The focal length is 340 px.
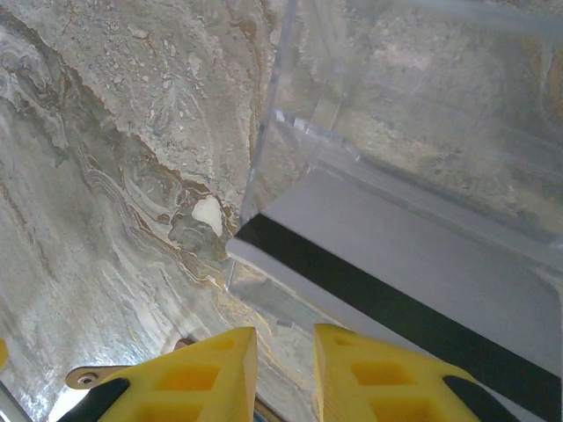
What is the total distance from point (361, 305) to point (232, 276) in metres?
0.109

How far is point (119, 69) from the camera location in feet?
0.638

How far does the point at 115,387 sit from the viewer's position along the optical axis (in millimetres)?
62

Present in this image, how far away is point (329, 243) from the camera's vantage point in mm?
99

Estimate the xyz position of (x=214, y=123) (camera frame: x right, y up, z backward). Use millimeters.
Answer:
(-34, 44, -171)

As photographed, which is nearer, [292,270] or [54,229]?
[292,270]

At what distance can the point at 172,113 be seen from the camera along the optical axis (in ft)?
0.597

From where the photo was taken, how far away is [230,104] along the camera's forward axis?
164 mm

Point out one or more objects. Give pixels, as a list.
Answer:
- clear tray (290, 132)

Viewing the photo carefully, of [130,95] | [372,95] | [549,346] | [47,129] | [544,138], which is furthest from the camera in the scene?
[47,129]

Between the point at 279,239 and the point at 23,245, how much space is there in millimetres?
277

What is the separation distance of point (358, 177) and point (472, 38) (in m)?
0.062

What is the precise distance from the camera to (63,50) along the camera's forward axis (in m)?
0.214

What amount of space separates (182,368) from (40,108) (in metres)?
0.243

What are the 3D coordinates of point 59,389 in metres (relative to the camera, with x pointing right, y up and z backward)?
(-0.188, -0.150, -0.286)

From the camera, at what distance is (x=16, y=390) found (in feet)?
1.061

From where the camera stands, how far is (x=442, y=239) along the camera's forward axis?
0.120 m

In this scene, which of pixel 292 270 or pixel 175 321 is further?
pixel 175 321
